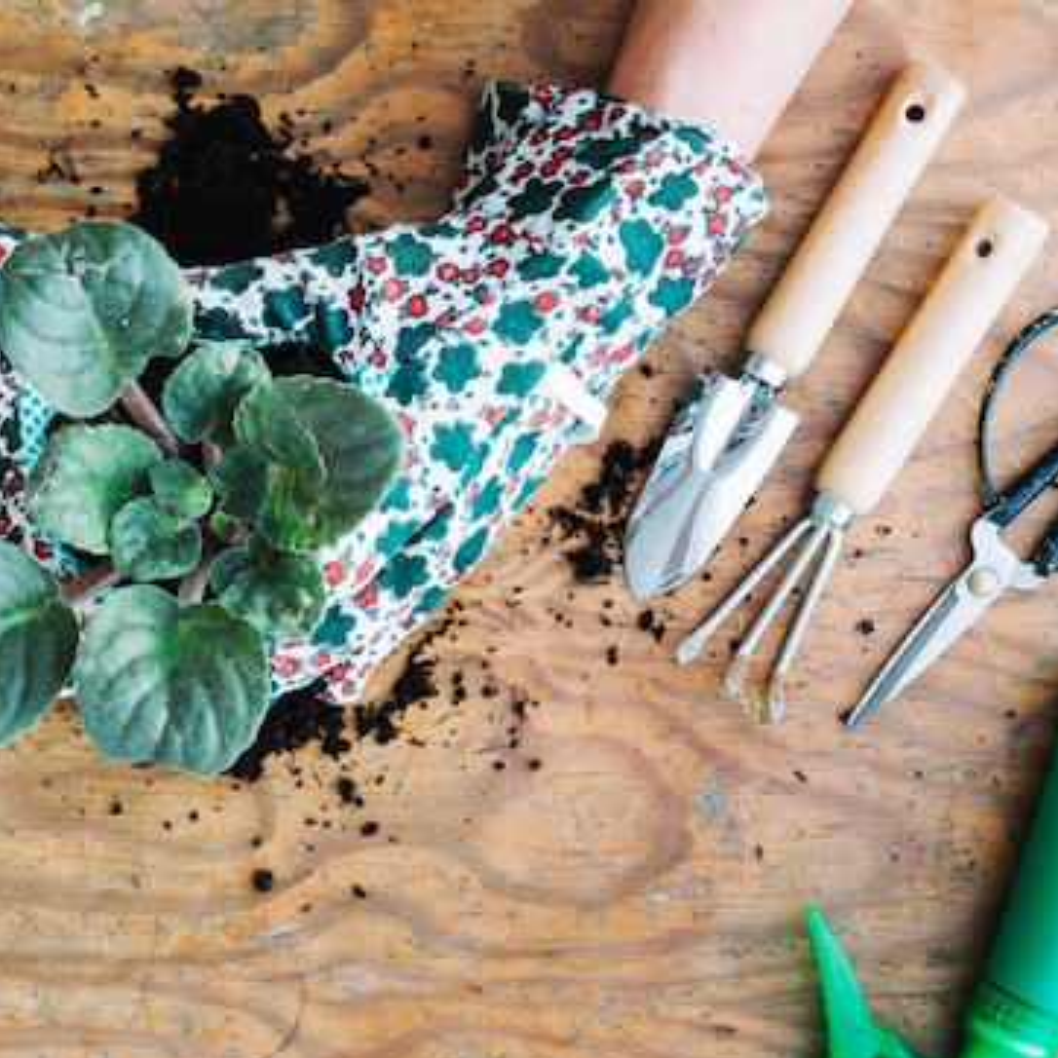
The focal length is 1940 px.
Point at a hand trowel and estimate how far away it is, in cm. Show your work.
Pixel: (781, 343)
Edge pixels: (635, 594), (939, 68)
Span in the image = √((939 - 635)² + (594 - 68)²) = 608 px
Actual span ≈ 25.3 cm
Depth = focal length · actual span / span in the image = 1940 · 25.3 / 608 = 80.7 cm
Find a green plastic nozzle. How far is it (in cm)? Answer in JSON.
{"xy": [1056, 922], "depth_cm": 80.3}
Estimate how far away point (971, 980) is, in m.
0.837
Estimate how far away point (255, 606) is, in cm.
59.5
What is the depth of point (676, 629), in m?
0.833
